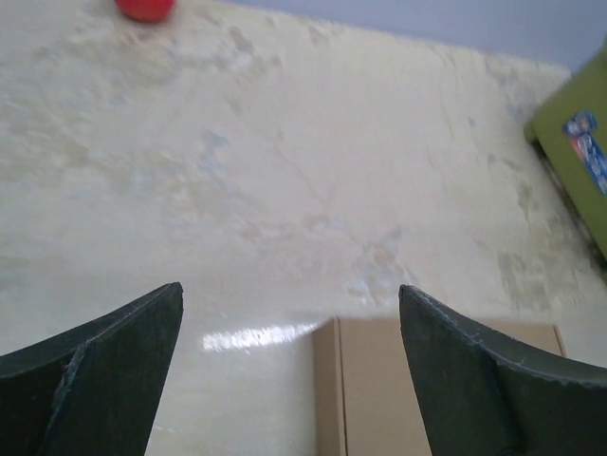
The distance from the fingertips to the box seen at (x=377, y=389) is 20.5 centimetres.
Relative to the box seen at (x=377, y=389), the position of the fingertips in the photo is higher.
